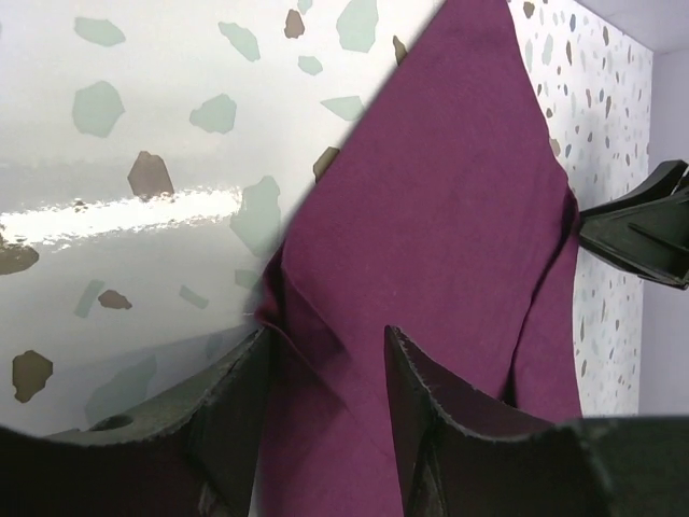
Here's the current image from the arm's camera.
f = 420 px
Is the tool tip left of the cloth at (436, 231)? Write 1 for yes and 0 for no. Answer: 1
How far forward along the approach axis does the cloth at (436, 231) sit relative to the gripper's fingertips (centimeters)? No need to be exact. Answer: 8 centimeters
